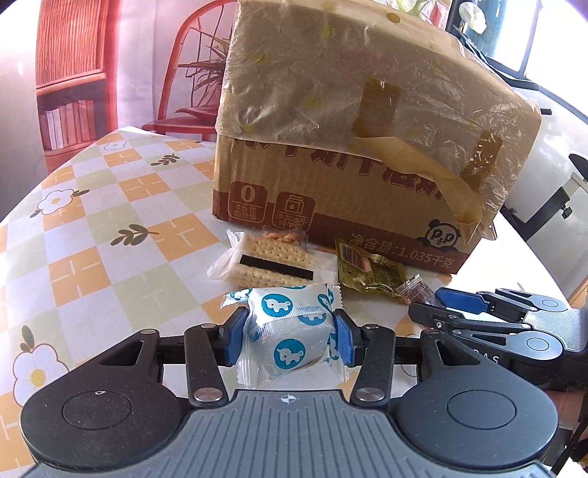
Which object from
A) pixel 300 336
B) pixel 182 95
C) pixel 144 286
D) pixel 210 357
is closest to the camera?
pixel 210 357

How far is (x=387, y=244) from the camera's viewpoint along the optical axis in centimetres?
26.7

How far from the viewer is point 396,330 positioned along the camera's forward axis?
0.713 ft

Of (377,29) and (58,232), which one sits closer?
(377,29)

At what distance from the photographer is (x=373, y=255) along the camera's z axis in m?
0.274

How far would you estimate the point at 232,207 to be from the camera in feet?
0.851

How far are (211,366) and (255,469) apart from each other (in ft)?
0.128

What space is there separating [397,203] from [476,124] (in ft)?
0.349

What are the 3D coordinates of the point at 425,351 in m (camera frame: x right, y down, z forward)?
(0.046, 0.034, 0.080)

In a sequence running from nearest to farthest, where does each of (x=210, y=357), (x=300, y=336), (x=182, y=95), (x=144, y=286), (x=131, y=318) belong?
(x=210, y=357), (x=300, y=336), (x=131, y=318), (x=144, y=286), (x=182, y=95)

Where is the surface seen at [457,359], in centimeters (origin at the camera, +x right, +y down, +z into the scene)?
(5.6, 3.7, 7.3)

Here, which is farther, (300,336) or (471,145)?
(471,145)

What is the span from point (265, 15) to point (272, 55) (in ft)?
0.110

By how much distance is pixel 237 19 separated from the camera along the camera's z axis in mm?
151

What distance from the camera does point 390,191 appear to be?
230 millimetres

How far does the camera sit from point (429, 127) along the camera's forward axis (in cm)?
18.5

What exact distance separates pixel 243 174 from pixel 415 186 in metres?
0.154

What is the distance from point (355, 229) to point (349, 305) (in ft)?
0.248

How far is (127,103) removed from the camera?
0.480 metres

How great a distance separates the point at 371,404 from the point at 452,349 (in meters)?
0.041

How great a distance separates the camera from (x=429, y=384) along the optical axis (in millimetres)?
60

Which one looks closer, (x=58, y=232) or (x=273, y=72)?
(x=273, y=72)

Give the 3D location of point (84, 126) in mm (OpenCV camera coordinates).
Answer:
(-464, -280, 449)
